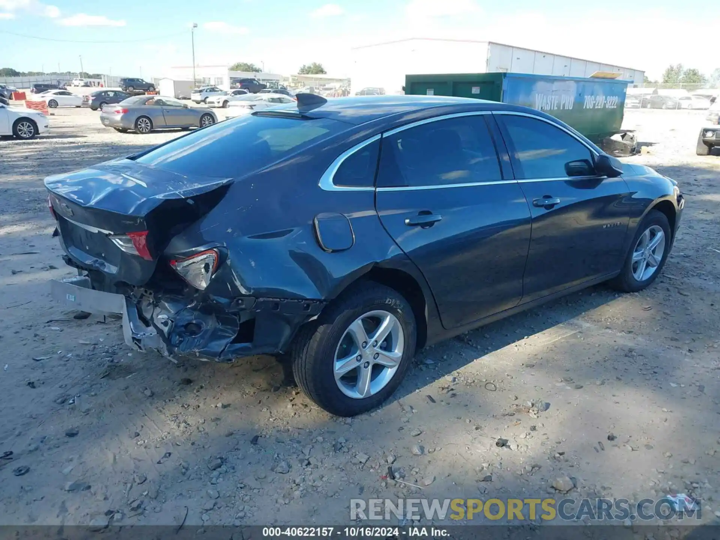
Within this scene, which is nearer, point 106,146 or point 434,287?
point 434,287

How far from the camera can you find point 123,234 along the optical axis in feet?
9.27

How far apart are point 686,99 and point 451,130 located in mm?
48578

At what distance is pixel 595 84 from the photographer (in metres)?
15.6

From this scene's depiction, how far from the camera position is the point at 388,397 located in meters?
3.51

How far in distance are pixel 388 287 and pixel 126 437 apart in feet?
5.43

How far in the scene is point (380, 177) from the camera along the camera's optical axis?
10.8 ft

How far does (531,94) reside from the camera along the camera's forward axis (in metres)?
13.7

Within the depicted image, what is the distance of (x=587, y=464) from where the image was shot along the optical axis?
118 inches

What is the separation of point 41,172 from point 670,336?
11.7m

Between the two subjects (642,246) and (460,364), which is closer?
(460,364)

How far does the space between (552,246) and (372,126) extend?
5.44 feet

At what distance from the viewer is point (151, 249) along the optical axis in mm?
2771

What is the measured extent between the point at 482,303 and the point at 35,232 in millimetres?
5771

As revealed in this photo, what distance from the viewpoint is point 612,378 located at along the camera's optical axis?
3807 mm

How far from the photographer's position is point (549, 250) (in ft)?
13.5

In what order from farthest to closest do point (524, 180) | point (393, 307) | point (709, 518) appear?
point (524, 180)
point (393, 307)
point (709, 518)

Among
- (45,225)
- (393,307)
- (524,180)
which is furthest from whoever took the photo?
(45,225)

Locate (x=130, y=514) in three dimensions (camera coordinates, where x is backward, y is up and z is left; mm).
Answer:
(-2613, -1115, 1048)

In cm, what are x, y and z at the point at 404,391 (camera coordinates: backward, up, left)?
(-365, -77, -28)

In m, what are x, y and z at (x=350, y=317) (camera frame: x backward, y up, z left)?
(-3.09, -0.25, 0.05)

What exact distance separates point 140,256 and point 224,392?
115cm

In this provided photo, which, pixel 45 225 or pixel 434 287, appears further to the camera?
pixel 45 225
